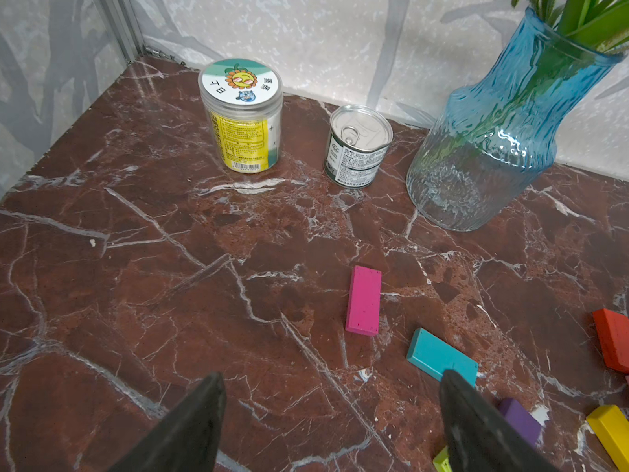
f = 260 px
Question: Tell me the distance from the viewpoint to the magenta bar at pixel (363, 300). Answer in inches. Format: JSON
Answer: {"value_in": 10.0}

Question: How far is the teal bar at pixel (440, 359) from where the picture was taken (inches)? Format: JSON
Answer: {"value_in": 9.3}

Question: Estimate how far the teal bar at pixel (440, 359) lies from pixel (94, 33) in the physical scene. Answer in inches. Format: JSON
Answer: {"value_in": 22.8}

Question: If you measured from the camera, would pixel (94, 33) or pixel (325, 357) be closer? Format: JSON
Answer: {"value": "pixel (325, 357)"}

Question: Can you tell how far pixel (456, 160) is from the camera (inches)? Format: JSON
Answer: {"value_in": 10.4}

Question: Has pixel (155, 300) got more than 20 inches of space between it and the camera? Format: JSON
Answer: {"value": false}

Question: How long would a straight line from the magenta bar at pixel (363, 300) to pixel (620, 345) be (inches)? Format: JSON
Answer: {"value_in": 11.4}

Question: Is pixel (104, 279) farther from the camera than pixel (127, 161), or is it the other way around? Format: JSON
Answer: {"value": "pixel (127, 161)"}

